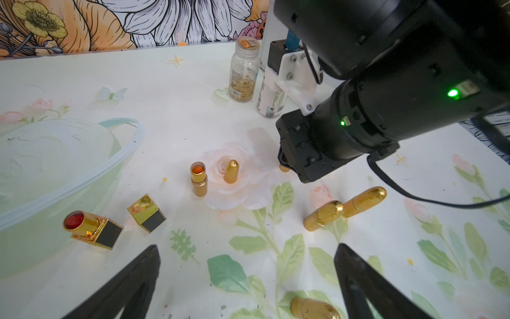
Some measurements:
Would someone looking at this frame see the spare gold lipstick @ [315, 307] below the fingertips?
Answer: yes
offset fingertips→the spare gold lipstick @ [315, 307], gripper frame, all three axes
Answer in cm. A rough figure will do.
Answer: right by 6, down by 9, forward by 2
